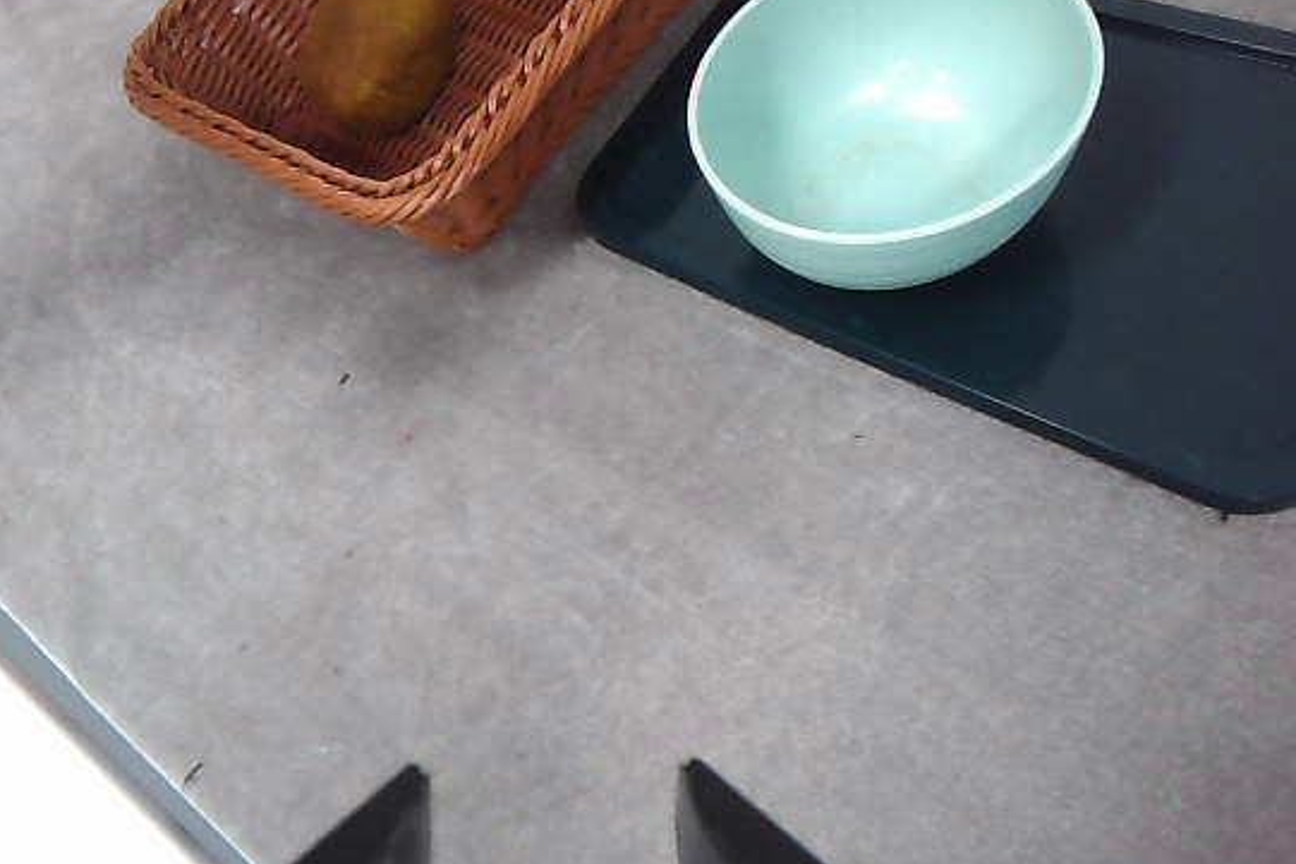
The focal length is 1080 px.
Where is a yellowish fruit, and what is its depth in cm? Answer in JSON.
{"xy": [382, 44], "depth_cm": 43.4}
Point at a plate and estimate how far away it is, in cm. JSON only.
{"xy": [1153, 329], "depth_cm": 33.0}
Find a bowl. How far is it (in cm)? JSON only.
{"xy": [894, 111], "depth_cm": 38.9}
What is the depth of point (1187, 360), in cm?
32.2
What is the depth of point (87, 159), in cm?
54.2
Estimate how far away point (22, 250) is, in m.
0.528
